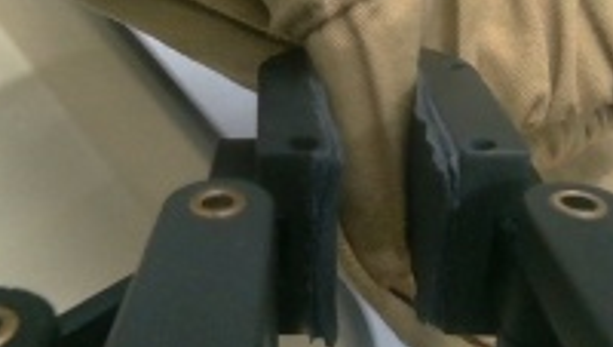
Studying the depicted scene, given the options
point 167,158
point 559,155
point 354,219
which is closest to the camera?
point 354,219

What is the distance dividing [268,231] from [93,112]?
0.638 feet

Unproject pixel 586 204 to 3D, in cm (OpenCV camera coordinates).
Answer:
(3.3, 0.4, 7.9)

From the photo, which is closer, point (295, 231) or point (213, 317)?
point (213, 317)

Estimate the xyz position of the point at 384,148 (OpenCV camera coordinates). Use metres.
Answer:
(0.012, -0.004, 0.106)

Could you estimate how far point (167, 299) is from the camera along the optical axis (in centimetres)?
6.4

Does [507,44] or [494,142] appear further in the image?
[507,44]

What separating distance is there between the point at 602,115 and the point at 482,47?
0.112 feet

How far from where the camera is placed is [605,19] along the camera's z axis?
130mm

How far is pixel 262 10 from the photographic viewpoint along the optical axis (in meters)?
0.116

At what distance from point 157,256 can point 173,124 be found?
0.454 feet

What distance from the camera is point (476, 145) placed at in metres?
0.086

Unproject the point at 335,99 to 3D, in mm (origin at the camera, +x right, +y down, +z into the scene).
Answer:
(5, -12, 105)

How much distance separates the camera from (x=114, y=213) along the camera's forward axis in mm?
252

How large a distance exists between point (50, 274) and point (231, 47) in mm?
151

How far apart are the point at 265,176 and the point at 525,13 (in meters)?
0.068

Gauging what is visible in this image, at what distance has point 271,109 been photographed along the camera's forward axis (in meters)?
0.096

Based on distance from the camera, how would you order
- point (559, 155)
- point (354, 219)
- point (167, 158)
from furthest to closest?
point (167, 158) > point (559, 155) > point (354, 219)

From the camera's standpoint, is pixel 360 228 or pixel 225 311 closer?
pixel 225 311

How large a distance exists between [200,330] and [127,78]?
0.550 ft

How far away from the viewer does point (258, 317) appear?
6.2cm

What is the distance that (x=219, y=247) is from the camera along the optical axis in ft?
0.235

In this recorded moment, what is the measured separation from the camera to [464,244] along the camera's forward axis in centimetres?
8.6
